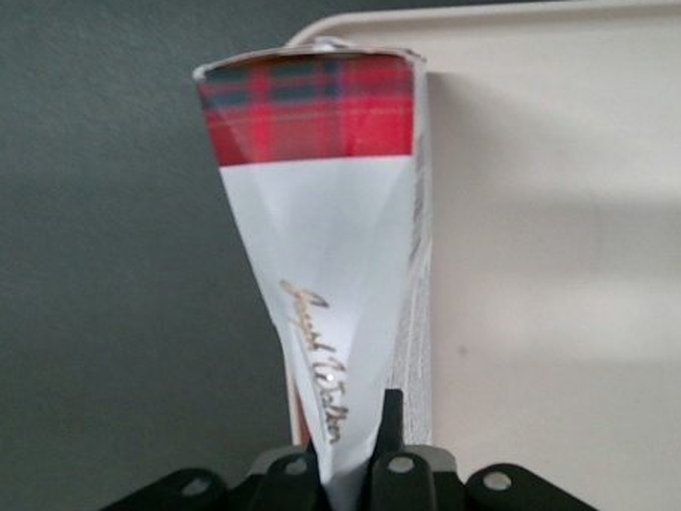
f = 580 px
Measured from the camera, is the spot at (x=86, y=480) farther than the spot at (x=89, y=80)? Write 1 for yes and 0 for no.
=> 1
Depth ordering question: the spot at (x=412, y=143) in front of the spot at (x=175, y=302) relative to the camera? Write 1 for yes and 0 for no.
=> 1
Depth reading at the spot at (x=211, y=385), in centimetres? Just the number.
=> 24.9
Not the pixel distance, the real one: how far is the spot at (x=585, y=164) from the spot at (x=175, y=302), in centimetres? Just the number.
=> 17.0
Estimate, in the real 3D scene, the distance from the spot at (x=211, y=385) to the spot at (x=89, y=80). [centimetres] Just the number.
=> 12.9
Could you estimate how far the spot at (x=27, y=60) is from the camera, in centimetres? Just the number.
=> 23.1
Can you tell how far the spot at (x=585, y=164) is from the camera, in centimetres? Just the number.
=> 21.1
